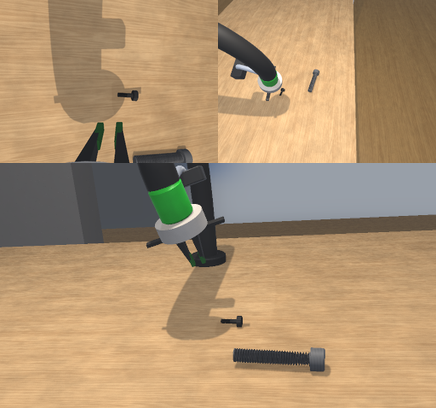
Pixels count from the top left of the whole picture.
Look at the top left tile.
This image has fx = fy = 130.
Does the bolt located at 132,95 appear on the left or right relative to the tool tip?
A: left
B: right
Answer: B
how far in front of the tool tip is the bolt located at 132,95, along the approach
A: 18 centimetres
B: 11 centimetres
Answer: B
